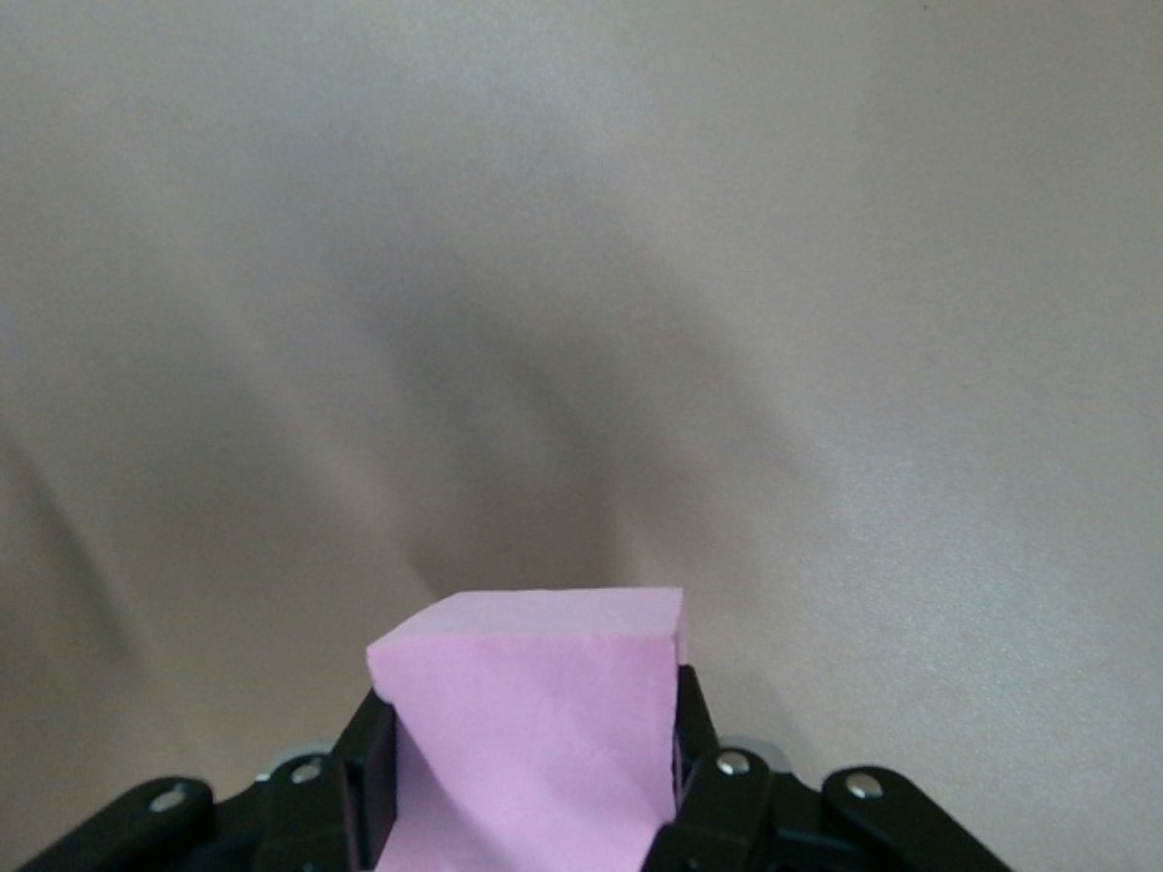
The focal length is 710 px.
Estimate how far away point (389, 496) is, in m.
0.282
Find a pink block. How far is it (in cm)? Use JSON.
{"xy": [531, 698], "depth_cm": 12.8}
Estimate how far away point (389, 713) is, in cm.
13.7
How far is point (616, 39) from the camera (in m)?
0.263
